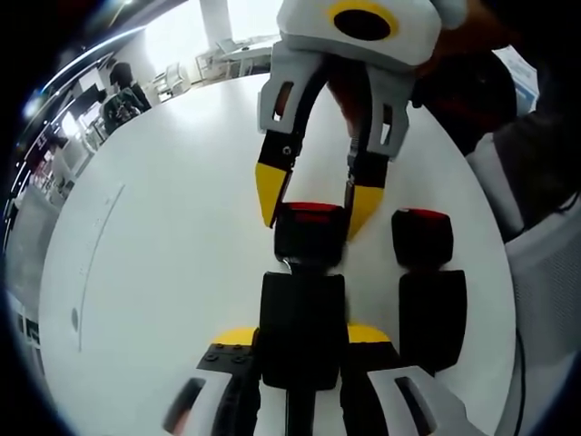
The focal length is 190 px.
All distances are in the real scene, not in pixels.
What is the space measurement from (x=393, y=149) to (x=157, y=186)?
10.85 inches

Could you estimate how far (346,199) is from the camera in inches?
5.42

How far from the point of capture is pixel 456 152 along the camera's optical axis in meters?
0.216

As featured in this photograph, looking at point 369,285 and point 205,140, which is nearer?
point 369,285

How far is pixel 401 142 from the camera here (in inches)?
4.09

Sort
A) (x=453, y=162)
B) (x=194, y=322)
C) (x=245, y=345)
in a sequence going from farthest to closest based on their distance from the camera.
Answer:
1. (x=453, y=162)
2. (x=194, y=322)
3. (x=245, y=345)

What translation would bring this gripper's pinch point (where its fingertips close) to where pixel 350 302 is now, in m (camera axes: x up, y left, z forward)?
(0.005, -0.035, 0.018)

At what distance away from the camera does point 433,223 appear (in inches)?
4.90

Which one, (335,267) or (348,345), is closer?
(348,345)

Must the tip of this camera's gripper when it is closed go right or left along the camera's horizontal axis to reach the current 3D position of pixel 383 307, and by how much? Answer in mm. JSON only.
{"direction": "right", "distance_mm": 61}

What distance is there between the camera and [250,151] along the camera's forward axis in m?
0.220

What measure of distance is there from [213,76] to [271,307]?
326.2cm

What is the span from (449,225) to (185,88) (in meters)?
3.250

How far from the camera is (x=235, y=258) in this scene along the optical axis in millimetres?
155

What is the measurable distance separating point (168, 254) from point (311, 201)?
152 mm

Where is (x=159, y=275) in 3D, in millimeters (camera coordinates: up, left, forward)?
(-43, 137, 149)

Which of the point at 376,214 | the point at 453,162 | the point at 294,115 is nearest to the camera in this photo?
the point at 294,115

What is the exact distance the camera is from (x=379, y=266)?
145mm

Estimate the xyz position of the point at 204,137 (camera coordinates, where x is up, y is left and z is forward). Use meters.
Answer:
(0.147, 0.147, 0.249)

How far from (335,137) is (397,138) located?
0.136m

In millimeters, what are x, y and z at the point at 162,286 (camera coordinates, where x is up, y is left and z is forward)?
(-52, 130, 144)

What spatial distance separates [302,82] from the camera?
0.088m

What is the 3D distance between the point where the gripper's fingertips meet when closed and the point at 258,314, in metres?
0.038

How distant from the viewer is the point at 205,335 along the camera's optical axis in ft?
0.408

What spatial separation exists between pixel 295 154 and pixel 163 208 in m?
0.176

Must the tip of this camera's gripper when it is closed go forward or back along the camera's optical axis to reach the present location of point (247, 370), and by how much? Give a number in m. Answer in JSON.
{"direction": "back", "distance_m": 0.056}

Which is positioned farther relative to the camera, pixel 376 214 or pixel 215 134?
pixel 215 134
